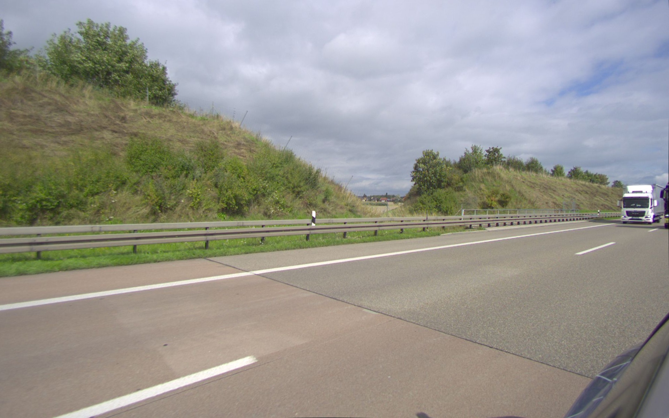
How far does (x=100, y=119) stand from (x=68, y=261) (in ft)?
42.6

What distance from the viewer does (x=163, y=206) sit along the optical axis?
14.0m

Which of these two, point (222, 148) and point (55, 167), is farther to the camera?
point (222, 148)

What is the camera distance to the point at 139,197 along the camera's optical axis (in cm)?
1382

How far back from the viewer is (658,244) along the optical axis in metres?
14.1

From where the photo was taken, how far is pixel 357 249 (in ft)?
39.3

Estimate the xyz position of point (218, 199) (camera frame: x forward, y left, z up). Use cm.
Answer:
(1614, 518, 25)

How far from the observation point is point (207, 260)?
9.35 metres

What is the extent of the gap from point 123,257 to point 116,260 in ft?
0.67

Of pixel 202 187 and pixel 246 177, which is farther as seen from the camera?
pixel 246 177

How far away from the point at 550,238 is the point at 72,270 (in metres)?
18.7

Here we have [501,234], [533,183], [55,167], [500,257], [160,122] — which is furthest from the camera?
[533,183]

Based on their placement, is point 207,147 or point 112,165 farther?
point 207,147

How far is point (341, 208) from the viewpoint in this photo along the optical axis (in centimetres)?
2087

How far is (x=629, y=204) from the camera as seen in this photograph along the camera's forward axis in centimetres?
3425

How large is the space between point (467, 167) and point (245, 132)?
49.5 metres

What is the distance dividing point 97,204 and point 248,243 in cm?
572

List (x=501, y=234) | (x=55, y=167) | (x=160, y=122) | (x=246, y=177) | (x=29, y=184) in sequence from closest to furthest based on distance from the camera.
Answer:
(x=29, y=184), (x=55, y=167), (x=246, y=177), (x=501, y=234), (x=160, y=122)

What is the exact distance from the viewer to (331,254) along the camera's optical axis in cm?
1064

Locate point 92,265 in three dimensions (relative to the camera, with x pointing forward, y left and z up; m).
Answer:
(8.14, 5.60, -1.38)

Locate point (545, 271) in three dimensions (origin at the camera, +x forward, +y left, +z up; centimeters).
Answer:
(807, -502, -148)

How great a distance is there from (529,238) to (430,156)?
3824cm

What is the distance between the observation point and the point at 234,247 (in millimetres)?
11297
